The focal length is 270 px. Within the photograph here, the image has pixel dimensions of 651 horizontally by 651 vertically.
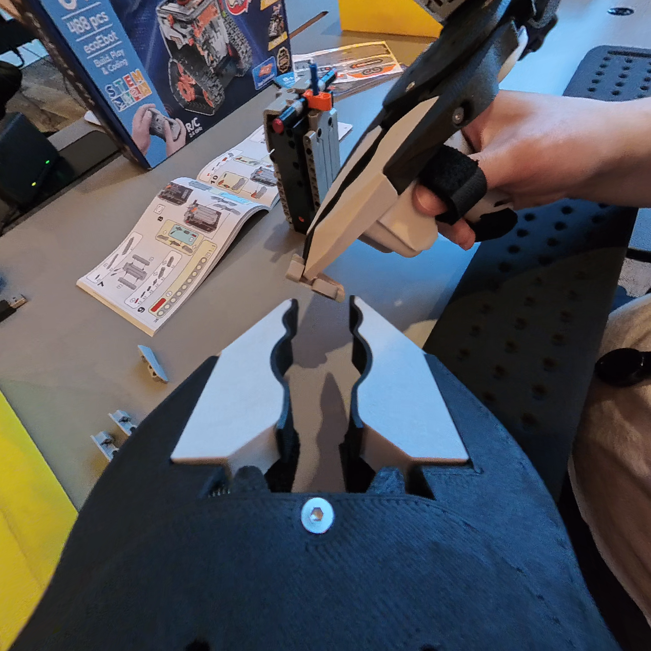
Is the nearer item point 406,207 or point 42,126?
point 406,207

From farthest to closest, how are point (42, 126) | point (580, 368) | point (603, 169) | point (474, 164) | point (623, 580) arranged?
point (42, 126) → point (623, 580) → point (580, 368) → point (603, 169) → point (474, 164)

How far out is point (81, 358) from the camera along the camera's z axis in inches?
9.61

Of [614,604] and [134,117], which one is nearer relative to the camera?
[614,604]

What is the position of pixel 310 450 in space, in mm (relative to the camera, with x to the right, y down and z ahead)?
(-11, 86, 189)

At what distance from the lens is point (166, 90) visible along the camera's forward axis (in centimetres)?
34.3

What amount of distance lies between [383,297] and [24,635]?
0.767ft

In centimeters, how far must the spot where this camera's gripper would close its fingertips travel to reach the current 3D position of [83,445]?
21.8

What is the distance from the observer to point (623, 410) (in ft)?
0.621

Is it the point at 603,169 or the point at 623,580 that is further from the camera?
the point at 623,580

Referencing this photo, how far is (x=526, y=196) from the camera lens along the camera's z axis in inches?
6.96

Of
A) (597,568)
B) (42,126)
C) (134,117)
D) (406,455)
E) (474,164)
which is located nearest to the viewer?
(406,455)

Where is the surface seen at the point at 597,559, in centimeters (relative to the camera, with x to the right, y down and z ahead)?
(22.1, 19.0, 22.2)

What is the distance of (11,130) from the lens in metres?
0.354

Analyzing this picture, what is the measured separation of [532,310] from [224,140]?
43.5 cm

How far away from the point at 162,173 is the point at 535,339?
46.1 cm

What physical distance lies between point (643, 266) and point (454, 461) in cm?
137.6

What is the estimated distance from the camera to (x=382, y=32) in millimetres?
501

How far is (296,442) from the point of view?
0.631 feet

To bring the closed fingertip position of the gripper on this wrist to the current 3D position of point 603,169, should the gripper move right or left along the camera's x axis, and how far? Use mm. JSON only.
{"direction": "right", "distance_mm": 158}

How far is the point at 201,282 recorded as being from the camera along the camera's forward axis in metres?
0.269

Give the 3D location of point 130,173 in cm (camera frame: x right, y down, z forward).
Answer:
(-27.0, -21.0, 37.7)

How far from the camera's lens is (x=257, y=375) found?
8.6cm

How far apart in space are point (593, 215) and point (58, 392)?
0.476 metres

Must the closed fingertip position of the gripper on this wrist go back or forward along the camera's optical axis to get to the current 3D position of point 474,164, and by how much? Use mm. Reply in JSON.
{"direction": "back", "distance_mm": 18}

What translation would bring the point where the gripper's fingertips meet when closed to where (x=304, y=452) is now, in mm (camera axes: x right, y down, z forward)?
(-14, 102, 36)

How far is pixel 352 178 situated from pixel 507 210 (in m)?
0.110
